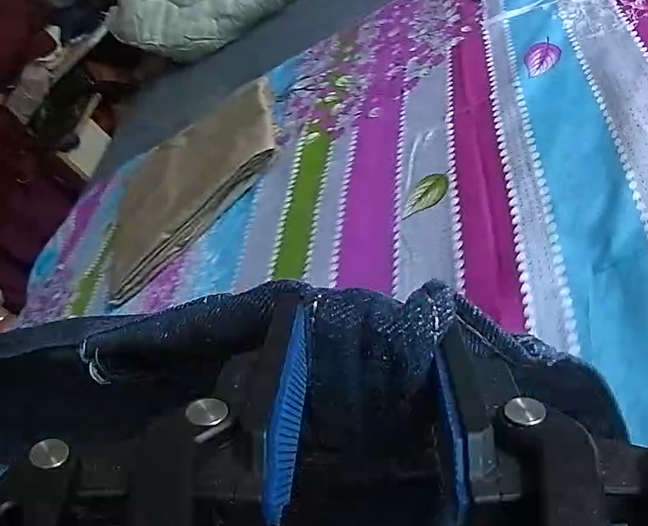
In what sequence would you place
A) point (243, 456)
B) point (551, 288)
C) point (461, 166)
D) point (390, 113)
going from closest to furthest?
point (243, 456) < point (551, 288) < point (461, 166) < point (390, 113)

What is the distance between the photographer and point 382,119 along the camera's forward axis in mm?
579

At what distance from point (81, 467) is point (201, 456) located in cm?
2.0

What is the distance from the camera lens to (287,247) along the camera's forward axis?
54.8cm

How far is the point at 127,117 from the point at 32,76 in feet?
1.34

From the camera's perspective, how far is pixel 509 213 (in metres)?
0.39

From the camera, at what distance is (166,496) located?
64mm

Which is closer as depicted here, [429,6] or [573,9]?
[573,9]

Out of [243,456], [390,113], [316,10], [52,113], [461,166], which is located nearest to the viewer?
[243,456]

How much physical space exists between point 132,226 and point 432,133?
50.7 cm

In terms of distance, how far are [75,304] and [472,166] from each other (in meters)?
0.68

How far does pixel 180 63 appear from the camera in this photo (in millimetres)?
1390

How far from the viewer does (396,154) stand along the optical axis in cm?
52.3

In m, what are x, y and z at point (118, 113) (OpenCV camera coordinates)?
(-0.633, -0.432, 1.507)

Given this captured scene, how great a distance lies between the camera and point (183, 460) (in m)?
0.07

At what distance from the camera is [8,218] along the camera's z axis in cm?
133.1

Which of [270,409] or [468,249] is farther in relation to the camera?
[468,249]

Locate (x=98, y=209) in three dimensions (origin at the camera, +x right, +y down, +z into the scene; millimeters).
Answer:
(-475, -99, 1059)

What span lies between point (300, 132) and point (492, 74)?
271 mm

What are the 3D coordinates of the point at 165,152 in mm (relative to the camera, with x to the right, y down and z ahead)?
(-279, -186, 895)

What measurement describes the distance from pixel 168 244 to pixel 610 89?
0.55m

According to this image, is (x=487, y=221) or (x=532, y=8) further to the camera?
(x=532, y=8)

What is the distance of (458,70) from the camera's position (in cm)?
53.8
